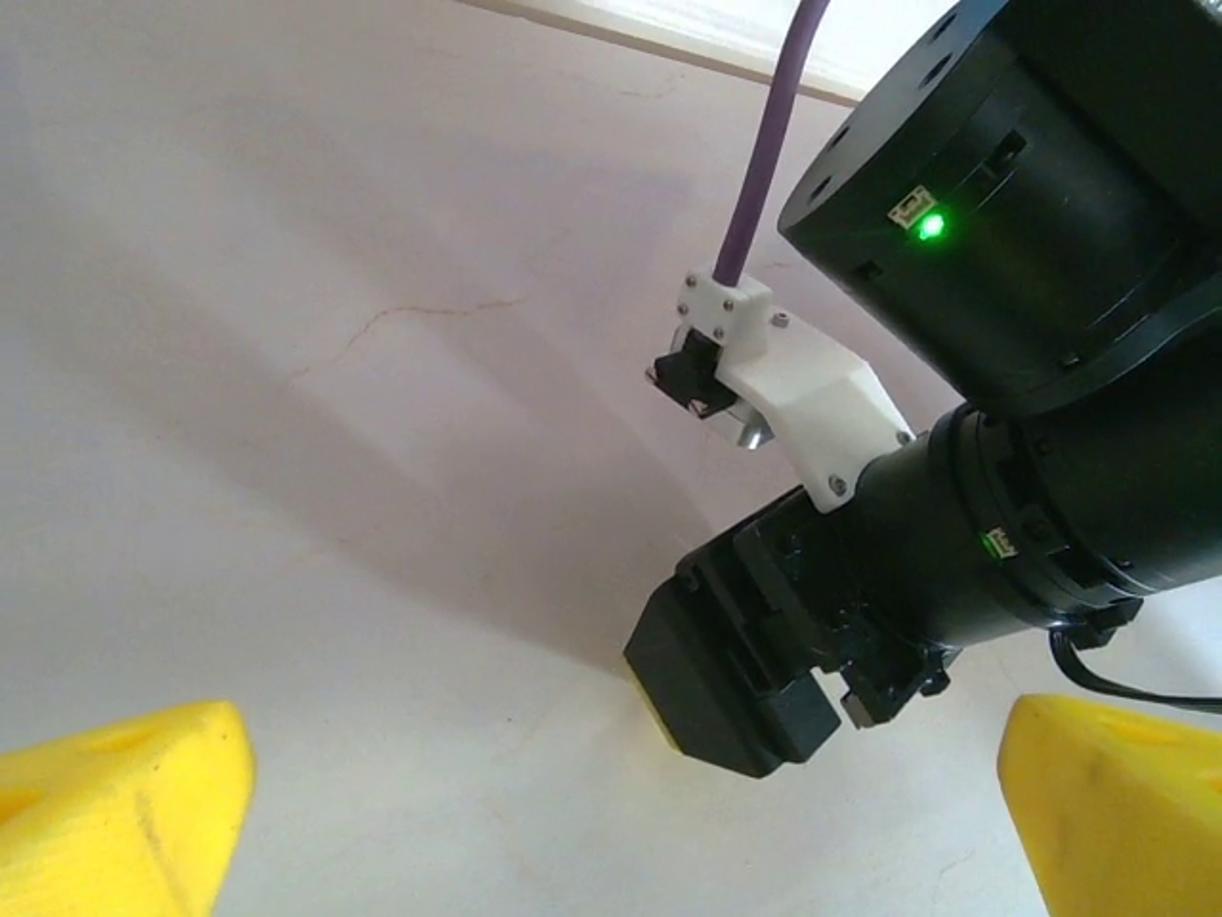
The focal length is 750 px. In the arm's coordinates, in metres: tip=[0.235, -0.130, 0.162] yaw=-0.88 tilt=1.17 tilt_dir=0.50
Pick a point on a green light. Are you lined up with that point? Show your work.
Green light: at (930, 226)
Going straight down, the gripper lands at: (401, 908)
Error right in the picture ≈ 0.040 m
Error up in the picture ≈ 0.077 m
Picture right, in the arm's axes = (cos(yaw), sin(yaw)) = (cos(-0.88), sin(-0.88)) = (0.637, -0.771)
Picture up, in the arm's axes = (-sin(yaw), cos(yaw)) = (0.771, 0.637)
Move = error right · picture right + error up · picture up = 0.040 · (0.637, -0.771) + 0.077 · (0.771, 0.637) = (0.085, 0.018) m
Target = tip + move = (0.235, -0.130) + (0.085, 0.018) = (0.320, -0.112) m
Distance to move = √(0.085² + 0.018²) = 0.087 m
Lined up (within 0.02 m)? 0.087 ≥ 0.02, so no
